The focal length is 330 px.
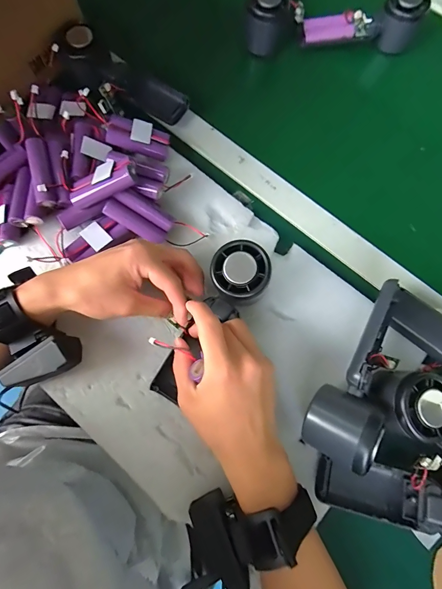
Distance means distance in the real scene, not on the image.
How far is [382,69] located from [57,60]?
0.450 metres

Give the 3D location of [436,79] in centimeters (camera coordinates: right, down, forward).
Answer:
(31.3, -31.3, 46.9)

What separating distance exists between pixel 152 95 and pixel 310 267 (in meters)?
0.271

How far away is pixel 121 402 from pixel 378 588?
28.0cm

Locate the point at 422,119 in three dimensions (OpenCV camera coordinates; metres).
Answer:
(0.313, -0.271, 0.501)

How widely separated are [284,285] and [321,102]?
355 millimetres

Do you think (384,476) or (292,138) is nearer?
(384,476)

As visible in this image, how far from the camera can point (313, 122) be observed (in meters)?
0.537

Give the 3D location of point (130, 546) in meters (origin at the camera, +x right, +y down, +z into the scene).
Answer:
(-0.101, 0.281, 0.367)

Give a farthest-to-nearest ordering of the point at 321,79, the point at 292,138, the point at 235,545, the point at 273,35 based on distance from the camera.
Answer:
1. the point at 292,138
2. the point at 321,79
3. the point at 273,35
4. the point at 235,545

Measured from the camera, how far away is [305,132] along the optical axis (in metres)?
0.548

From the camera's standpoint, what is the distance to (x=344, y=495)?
28.9cm

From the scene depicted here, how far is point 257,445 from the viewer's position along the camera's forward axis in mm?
253

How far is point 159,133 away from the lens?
1.217 ft

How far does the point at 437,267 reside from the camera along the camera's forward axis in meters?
0.580

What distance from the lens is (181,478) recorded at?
29.6 centimetres

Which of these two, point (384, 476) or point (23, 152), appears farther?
point (23, 152)

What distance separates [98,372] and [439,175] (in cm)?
59.3

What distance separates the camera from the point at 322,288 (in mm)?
348

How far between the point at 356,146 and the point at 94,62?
1.358 feet

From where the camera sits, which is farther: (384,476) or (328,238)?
(328,238)

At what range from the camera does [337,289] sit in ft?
1.141

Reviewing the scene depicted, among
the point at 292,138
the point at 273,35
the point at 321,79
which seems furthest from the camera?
the point at 292,138
